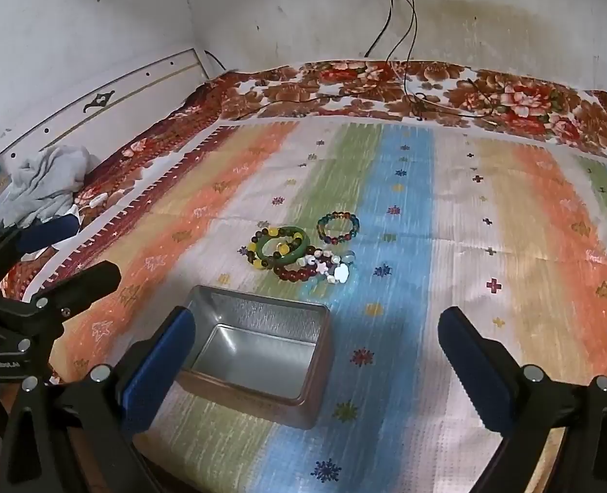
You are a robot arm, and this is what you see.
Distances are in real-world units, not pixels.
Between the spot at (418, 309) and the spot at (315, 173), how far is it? My estimate is 0.332 metres.
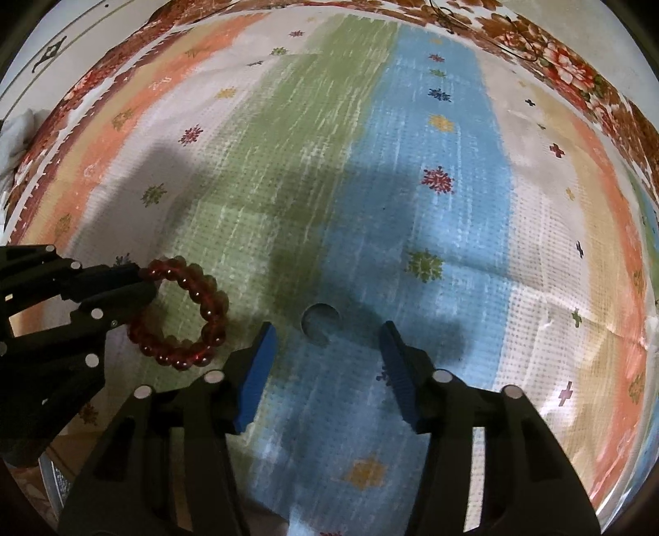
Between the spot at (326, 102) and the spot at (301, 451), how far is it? My estimate is 0.234 metres.
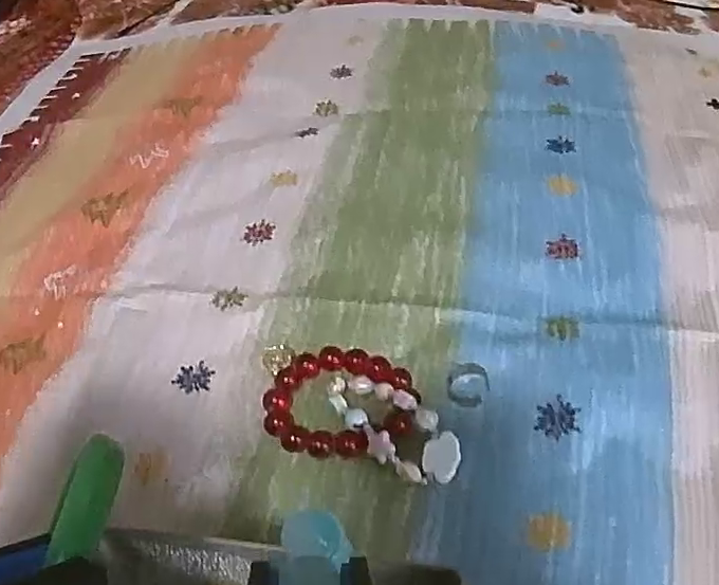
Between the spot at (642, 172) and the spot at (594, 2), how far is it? My estimate is 0.343 metres.
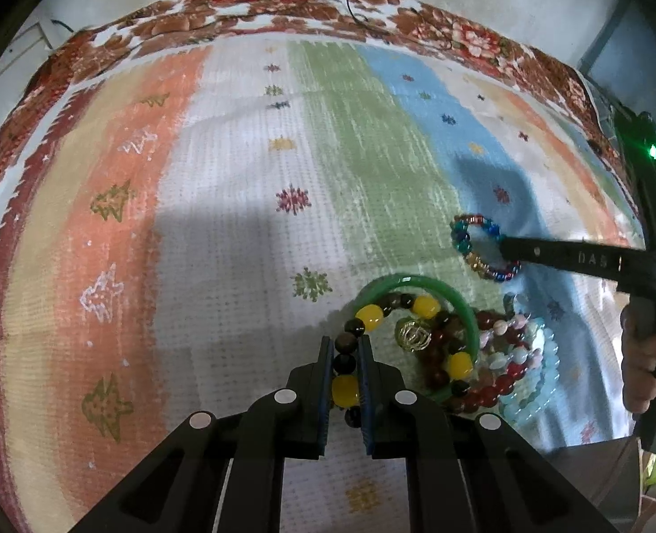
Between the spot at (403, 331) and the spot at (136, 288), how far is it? My estimate is 0.155 metres.
